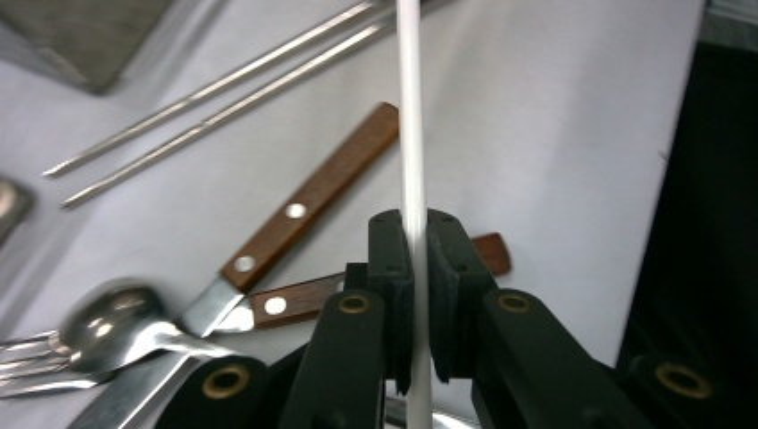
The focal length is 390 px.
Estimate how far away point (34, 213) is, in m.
0.166
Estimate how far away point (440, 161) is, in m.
0.165
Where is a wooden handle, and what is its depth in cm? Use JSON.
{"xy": [304, 297], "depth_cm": 14.1}
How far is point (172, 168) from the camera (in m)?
0.170
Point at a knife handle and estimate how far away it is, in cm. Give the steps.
Position in the image: (369, 140)
Edges: (303, 185), (326, 208)
Span in the image = sqrt((326 - 303)^2 + (208 - 185)^2) = 33 px
Actual span ≈ 1.3 cm
Distance = focal length * actual span / span in the image = 390 * 1.3 / 33 = 15.4 cm
